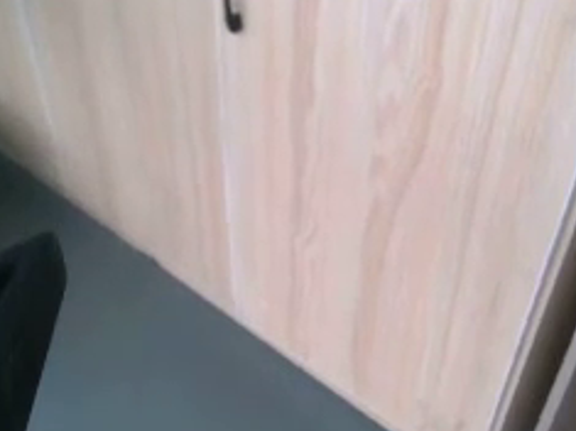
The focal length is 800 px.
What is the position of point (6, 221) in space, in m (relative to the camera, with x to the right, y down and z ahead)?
(-0.503, 0.015, 1.463)

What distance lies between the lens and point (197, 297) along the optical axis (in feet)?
4.38

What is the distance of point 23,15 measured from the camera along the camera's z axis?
1.17m

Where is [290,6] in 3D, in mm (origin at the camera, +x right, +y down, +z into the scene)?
(4, -205, 823)

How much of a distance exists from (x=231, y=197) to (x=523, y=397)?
446 mm

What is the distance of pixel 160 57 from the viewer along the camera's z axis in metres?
1.01

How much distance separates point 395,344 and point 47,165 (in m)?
0.70

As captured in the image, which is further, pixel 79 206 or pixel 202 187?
pixel 79 206

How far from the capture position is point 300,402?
1196mm

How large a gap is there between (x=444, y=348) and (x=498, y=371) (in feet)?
0.23

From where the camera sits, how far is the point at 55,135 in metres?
1.30

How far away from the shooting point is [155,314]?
1.31 m

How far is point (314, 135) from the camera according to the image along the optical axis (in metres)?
0.90

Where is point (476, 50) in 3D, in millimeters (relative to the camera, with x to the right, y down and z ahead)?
(165, -141, 710)

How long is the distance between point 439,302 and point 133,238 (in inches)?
23.05

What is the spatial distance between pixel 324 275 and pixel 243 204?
142 millimetres

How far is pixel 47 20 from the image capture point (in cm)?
113.4

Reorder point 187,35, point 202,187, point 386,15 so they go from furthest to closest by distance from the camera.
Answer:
point 202,187 → point 187,35 → point 386,15

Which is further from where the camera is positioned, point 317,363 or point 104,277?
point 104,277

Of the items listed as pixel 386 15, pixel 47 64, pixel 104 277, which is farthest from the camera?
pixel 104 277

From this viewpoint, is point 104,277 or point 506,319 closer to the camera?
point 506,319

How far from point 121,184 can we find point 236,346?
308 mm

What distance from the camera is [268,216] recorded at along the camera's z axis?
1.04m
